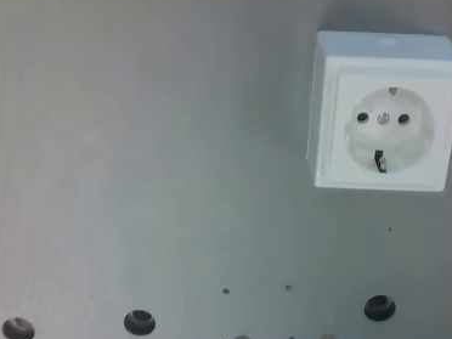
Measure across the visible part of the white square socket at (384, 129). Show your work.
Actual size: about 6.9 cm
Edges: (381, 188), (390, 34)
Apparent size = sqrt((390 - 381)^2 + (188 - 34)^2) = 154 px
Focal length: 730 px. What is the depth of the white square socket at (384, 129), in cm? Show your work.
Depth = focal length * actual size / apparent size = 730 * 6.9 / 154 = 32.7 cm
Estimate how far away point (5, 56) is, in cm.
35.2
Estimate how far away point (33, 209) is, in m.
0.39
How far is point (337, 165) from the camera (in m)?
0.33
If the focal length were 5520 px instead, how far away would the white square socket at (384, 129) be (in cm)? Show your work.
Depth = focal length * actual size / apparent size = 5520 * 6.9 / 154 = 247.3 cm
